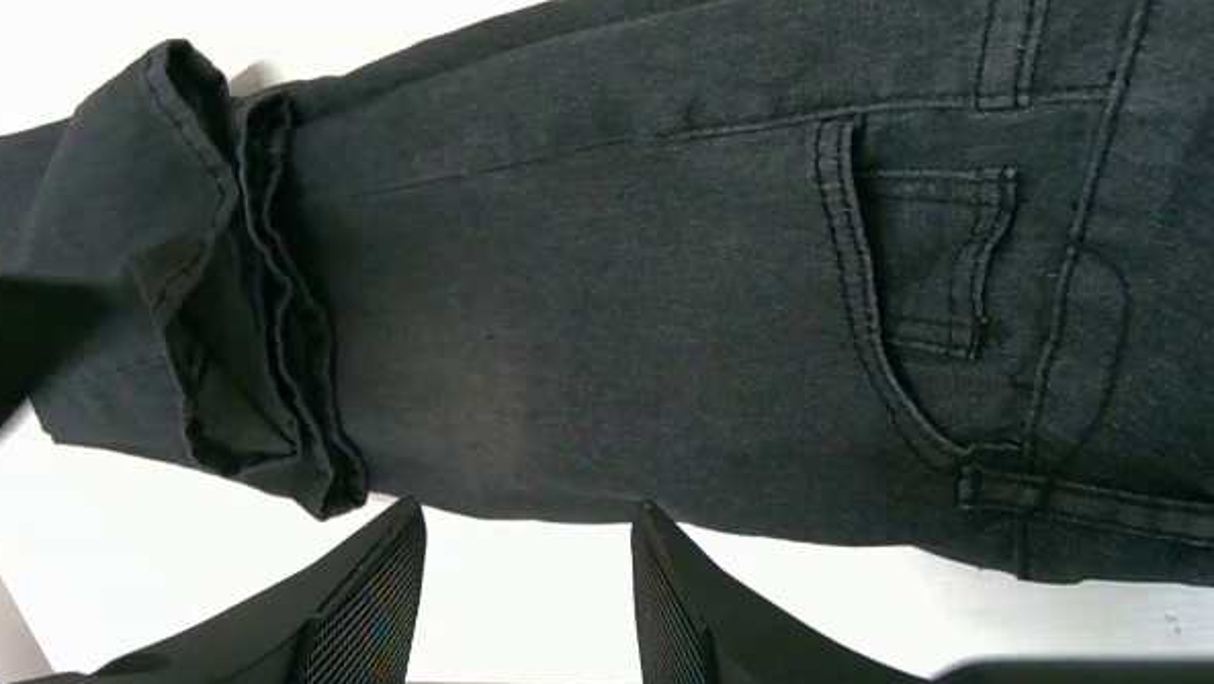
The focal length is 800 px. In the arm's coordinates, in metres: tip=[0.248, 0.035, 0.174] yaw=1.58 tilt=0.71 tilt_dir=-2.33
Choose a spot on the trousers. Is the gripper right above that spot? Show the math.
Trousers: pixel (801, 234)
Going straight down, the gripper lands at: (755, 333)
Gap right in the picture ≈ 0.011 m
Gap up in the picture ≈ 0.032 m
Picture right, in the arm's axes = (cos(yaw), sin(yaw)) = (cos(1.58), sin(1.58)) = (-0.009, 1.000)
Picture up, in the arm's axes = (-sin(yaw), cos(yaw)) = (-1.000, -0.009)
Move = gap right · picture right + gap up · picture up = 0.011 · (-0.009, 1.000) + 0.032 · (-1.000, -0.009) = (-0.032, 0.011) m
Target = tip + move = (0.248, 0.035) + (-0.032, 0.011) = (0.216, 0.046) m
Distance to move = √((-0.032)² + 0.011²) = 0.034 m
Lined up (within 0.02 m)? 0.034 ≥ 0.02, so no
